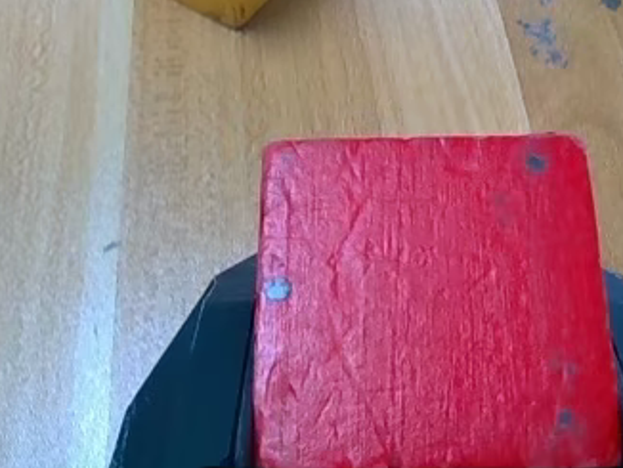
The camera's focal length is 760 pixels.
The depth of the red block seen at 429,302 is 8.0 centimeters.
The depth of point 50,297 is 13.5 centimeters.
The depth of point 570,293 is 7.9 centimeters.
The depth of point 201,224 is 14.1 centimeters.
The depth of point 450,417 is 7.5 centimeters.
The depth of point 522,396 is 7.5 centimeters.
